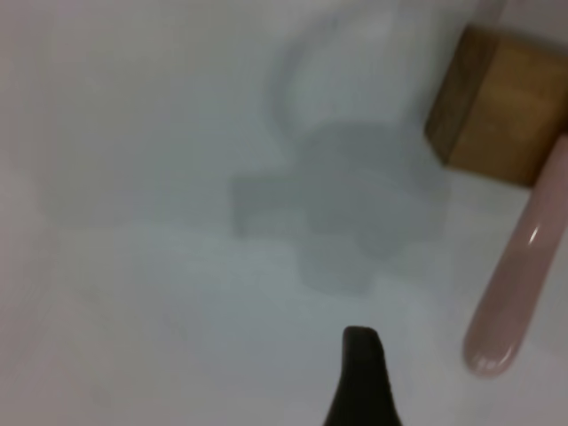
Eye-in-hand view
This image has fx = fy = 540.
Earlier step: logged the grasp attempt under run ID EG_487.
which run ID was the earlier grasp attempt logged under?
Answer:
It was logged under run ID EG_487.
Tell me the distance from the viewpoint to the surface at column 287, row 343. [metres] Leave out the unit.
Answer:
0.200
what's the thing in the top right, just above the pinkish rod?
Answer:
It's a brown block that looks like wood.
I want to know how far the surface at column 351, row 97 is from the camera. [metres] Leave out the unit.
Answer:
0.161
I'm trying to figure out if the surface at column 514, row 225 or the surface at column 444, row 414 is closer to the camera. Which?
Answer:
surface at column 514, row 225
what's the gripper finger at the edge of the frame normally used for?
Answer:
It's used for grasping and holding objects.
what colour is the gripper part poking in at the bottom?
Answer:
black
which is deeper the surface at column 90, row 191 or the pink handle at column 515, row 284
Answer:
surface at column 90, row 191
